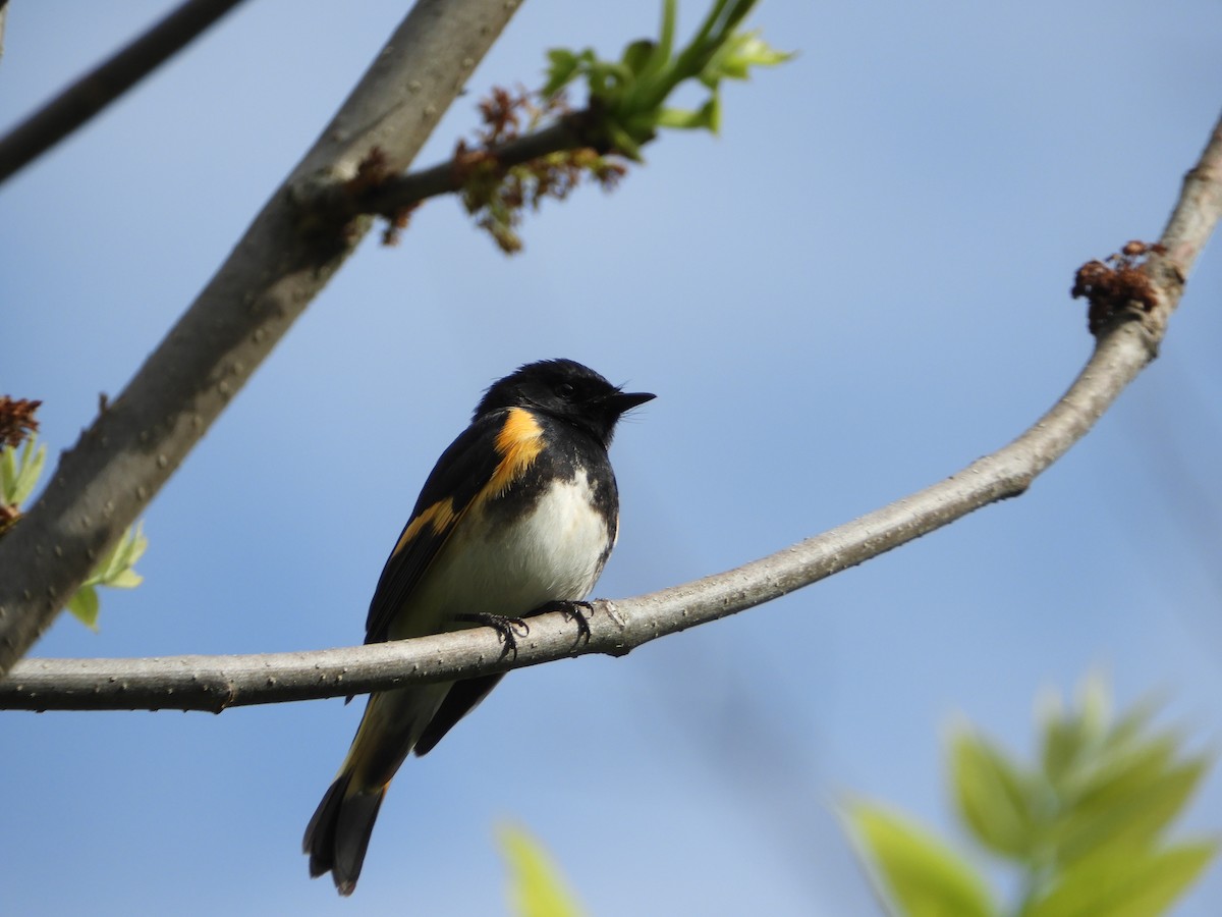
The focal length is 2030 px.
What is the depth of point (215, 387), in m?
0.220
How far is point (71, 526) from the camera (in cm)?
21.8
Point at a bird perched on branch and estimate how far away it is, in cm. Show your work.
Location: (479, 569)
Opposite edges: (314, 873), (589, 371)
Apparent span = √((589 − 314)² + (873 − 371)²) = 572 px
Real span ≈ 11.8 cm
Distance from the camera = focal length × real span / apparent span = 2030 × 11.8 / 572 = 41.9 cm
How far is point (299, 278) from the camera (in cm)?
22.2
